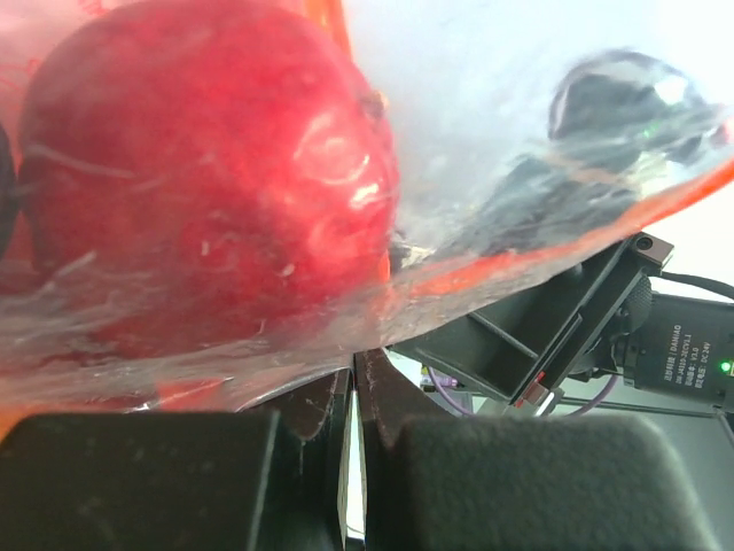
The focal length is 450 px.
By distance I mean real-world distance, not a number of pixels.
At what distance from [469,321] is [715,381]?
146 mm

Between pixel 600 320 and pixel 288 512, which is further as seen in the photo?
pixel 600 320

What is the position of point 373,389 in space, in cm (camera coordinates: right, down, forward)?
(0.3, 2.2, 8.9)

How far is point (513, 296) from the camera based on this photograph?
0.18 m

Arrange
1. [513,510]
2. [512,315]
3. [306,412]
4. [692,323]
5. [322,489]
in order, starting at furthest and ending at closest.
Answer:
[692,323], [512,315], [306,412], [322,489], [513,510]

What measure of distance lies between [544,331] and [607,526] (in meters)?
0.17

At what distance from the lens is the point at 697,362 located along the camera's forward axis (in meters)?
0.22

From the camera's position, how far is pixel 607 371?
10.33 inches

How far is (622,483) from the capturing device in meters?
0.03

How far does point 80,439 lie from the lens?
31 mm

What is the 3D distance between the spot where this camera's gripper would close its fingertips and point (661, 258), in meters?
0.14

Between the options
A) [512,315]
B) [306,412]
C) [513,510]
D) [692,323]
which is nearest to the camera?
[513,510]

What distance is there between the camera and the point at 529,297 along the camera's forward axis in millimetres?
194

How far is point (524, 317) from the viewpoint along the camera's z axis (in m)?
0.19

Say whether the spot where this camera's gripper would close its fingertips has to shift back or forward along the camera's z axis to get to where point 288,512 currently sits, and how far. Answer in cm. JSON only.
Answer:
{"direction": "back", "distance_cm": 10.8}

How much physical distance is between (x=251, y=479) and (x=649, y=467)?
2.7cm

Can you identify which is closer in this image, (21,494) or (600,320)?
(21,494)

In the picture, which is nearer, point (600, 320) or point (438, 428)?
point (438, 428)

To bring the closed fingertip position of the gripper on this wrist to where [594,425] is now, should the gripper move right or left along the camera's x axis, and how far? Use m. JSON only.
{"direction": "right", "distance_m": 0.018}

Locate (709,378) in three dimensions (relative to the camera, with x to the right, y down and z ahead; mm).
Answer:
(175, 49, 222)

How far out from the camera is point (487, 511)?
0.094 ft

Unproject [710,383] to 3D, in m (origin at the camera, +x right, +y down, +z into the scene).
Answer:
(0.176, 0.052, 0.221)

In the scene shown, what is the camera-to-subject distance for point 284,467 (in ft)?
0.13

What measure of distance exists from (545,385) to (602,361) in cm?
8.4

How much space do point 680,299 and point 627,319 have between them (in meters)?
0.03

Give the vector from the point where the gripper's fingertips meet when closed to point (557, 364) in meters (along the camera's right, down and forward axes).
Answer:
(0.090, 0.019, 0.049)
